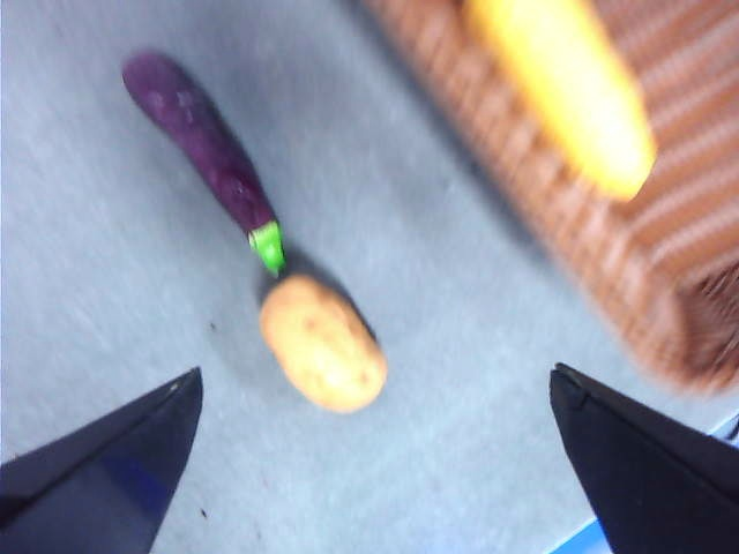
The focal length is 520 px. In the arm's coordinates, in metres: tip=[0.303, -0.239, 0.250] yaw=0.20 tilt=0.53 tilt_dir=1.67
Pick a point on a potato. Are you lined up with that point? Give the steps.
Potato: pixel (329, 357)
Going straight down, the gripper lands at: (360, 374)
Error right in the picture ≈ -0.019 m
Error up in the picture ≈ 0.011 m
Picture right, in the arm's axes = (cos(yaw), sin(yaw)) = (cos(0.20), sin(0.20)) = (0.980, 0.199)
Picture up, in the arm's axes = (-sin(yaw), cos(yaw)) = (-0.199, 0.980)
Move = error right * picture right + error up * picture up = -0.019 * (0.980, 0.199) + 0.011 * (-0.199, 0.980) = (-0.021, 0.007) m
Target = tip + move = (0.303, -0.239) + (-0.021, 0.007) = (0.282, -0.232) m
Length of the move = sqrt((-0.021)^2 + 0.007^2) = 0.022 m
Lined up (within 0.02 m)? 0.022 >= 0.02, so no
